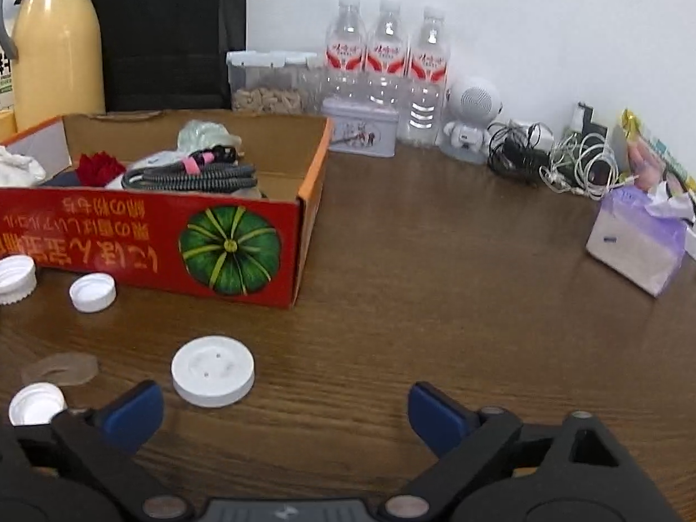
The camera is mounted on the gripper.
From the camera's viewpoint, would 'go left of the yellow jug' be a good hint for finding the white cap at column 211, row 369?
no
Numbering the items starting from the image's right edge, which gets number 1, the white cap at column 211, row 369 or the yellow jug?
the white cap
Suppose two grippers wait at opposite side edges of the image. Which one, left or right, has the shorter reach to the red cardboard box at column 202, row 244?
left
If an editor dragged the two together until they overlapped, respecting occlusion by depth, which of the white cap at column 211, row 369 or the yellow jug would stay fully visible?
the white cap
